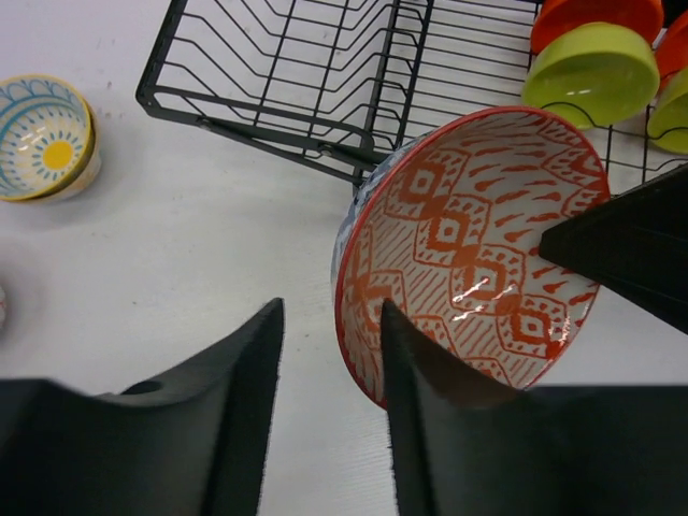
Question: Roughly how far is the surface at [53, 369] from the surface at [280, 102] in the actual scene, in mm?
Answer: It's about 348 millimetres.

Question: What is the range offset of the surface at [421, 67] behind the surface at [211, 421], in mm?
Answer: Depth difference is 395 millimetres.

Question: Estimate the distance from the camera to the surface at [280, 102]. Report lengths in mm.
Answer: 454 millimetres, roughly.

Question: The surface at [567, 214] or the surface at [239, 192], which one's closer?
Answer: The surface at [567, 214] is nearer the lens.

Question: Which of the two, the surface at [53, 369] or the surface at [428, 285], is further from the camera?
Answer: My answer is the surface at [53, 369].

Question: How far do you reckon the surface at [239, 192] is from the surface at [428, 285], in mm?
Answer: That's roughly 297 millimetres.

